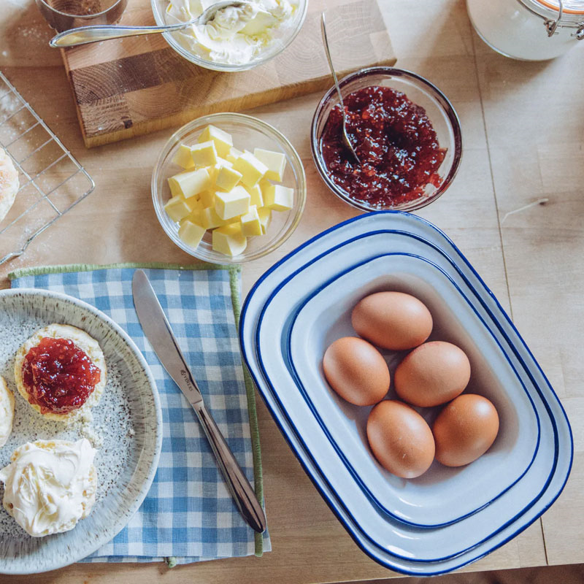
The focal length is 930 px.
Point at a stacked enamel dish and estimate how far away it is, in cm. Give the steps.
Position in the image: (336, 425)
Opposite edges: (304, 244), (500, 544)
Size in pixels = √((500 - 304)² + (544 - 244)²) = 358 px
True size ≈ 25.1 cm
Depth = focal length × true size / size in pixels = 930 × 25.1 / 358 = 65.2 cm
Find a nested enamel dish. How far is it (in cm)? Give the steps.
Position in the image: (322, 451)
Opposite edges: (301, 247), (491, 550)
Size in pixels = √((491 - 301)² + (550 - 247)²) = 358 px
True size ≈ 24.7 cm
Depth = focal length × true size / size in pixels = 930 × 24.7 / 358 = 64.2 cm
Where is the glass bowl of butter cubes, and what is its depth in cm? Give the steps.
Position in the image: (229, 187)
Opposite edges: (152, 177), (305, 199)
Size in pixels = √((305 - 152)² + (199 - 177)²) = 155 px
True size ≈ 11.7 cm
Depth = focal length × true size / size in pixels = 930 × 11.7 / 155 = 70.2 cm
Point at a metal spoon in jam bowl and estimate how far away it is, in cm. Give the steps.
Position in the image: (338, 91)
Opposite edges: (320, 15), (358, 164)
Size in pixels = √((358 - 320)² + (164 - 15)²) = 154 px
True size ≈ 11.7 cm
Depth = focal length × true size / size in pixels = 930 × 11.7 / 154 = 70.7 cm
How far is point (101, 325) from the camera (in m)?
0.664
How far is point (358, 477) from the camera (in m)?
0.634
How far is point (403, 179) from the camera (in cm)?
71.0
